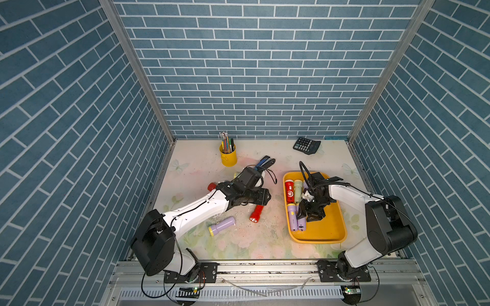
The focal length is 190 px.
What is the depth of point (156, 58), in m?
0.88
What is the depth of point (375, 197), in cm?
51.7
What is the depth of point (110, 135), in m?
0.74
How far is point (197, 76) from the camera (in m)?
0.95
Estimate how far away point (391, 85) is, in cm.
91.8
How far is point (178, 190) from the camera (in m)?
1.02
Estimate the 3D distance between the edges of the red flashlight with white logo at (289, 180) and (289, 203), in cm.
12.4
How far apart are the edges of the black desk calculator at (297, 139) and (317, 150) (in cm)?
14.5
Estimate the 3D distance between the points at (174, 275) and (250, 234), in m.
0.34
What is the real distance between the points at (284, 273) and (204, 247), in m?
0.35
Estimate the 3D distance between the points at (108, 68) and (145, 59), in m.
0.20
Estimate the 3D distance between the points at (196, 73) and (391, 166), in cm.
106.7
